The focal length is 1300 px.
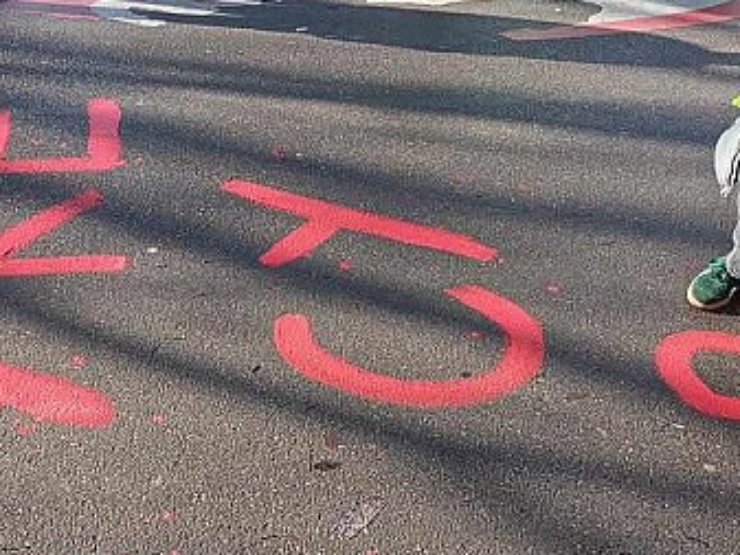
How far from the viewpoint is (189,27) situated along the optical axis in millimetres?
6729

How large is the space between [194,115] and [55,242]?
1.37m

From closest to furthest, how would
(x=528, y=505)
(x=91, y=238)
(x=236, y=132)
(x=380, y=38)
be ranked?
1. (x=528, y=505)
2. (x=91, y=238)
3. (x=236, y=132)
4. (x=380, y=38)

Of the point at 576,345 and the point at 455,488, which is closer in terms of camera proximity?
the point at 455,488

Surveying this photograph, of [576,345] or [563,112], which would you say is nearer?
[576,345]

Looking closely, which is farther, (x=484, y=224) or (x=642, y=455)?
(x=484, y=224)

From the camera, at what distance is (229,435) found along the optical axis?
10.8ft

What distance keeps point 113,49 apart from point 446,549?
4.08 metres

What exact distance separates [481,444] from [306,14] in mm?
4231

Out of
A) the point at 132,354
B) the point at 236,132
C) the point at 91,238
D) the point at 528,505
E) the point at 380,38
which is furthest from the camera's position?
the point at 380,38

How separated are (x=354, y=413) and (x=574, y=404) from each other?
59cm

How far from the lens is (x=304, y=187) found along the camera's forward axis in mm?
4837

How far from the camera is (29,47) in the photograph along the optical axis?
6.31 meters

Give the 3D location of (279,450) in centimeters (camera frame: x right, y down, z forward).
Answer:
(-23, 43, 324)

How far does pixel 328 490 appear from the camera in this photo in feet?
10.1

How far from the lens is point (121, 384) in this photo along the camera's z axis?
11.5 ft

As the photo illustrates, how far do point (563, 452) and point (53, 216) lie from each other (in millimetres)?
2117

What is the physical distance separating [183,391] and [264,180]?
1.55 m

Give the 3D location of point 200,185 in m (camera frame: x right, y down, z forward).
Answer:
(-0.63, -0.34, 4.81)

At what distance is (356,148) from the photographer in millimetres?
5238

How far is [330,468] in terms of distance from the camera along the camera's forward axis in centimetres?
317

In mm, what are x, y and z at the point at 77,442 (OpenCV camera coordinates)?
(-734, 414, 3235)

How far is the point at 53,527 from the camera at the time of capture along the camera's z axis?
2912 millimetres
